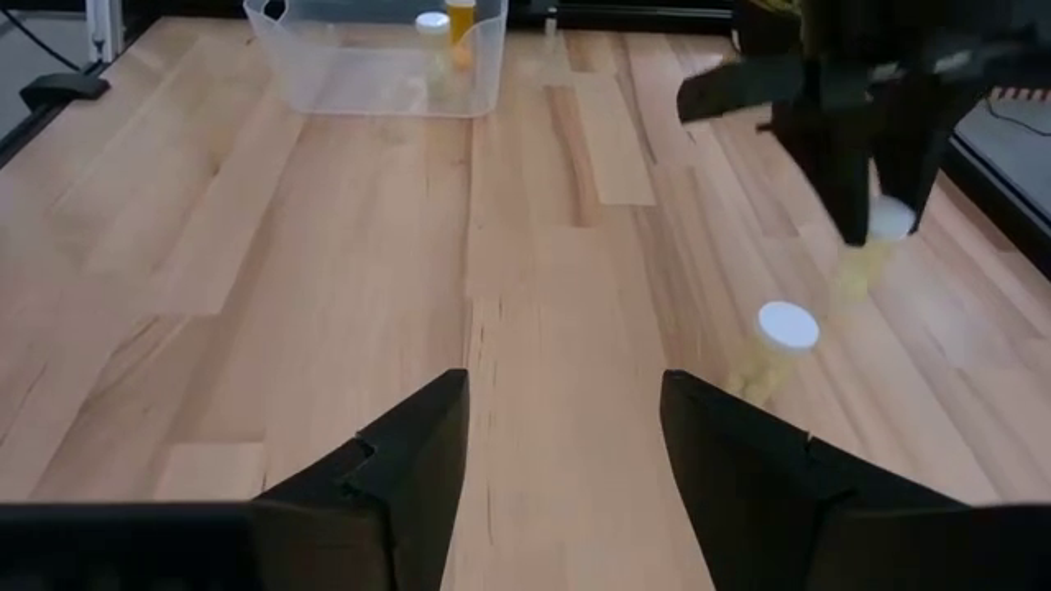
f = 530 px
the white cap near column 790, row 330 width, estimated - 27 mm
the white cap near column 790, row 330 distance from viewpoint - 232 mm
